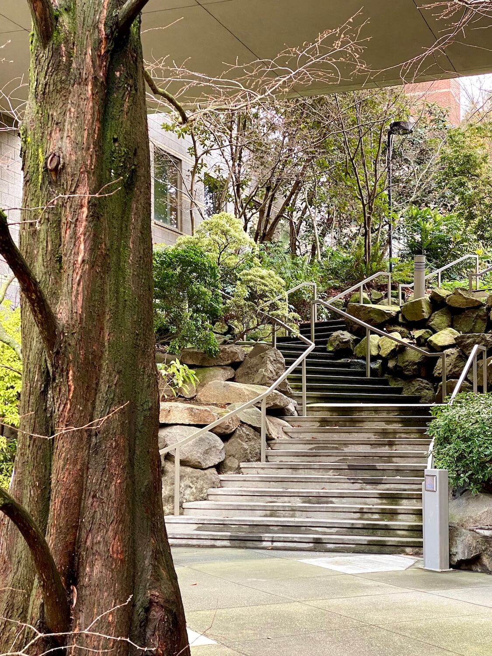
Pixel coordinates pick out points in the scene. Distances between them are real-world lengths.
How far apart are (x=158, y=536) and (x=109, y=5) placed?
2316 millimetres

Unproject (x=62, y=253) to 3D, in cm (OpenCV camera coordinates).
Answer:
(-78, -32, 309)

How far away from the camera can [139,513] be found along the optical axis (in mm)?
3037

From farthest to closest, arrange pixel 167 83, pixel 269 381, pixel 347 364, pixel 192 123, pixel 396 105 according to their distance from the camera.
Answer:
pixel 396 105 → pixel 347 364 → pixel 269 381 → pixel 167 83 → pixel 192 123

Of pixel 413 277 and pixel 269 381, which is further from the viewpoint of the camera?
pixel 413 277

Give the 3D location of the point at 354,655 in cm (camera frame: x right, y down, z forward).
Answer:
(61, 184, 408)

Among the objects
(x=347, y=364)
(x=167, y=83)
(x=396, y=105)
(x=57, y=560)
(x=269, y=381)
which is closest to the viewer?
(x=57, y=560)

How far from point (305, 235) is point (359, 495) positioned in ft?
54.2

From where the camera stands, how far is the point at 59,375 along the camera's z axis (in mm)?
2941

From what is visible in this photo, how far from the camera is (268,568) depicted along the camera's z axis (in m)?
6.93

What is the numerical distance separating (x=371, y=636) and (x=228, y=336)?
382 inches

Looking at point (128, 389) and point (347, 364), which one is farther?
point (347, 364)

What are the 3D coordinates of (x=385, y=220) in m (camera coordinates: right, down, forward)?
(4.32, -3.35, 22.52)

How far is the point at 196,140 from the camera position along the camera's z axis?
2020cm

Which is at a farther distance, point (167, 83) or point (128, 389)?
point (167, 83)

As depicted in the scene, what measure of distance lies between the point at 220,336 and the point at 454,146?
14241 millimetres

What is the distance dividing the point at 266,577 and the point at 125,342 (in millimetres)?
4074

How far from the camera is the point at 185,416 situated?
10.4 m

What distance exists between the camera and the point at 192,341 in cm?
1201

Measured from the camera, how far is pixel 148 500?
3086 mm

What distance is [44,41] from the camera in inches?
123

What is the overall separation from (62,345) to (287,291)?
11.1m

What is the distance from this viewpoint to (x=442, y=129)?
25.9 metres
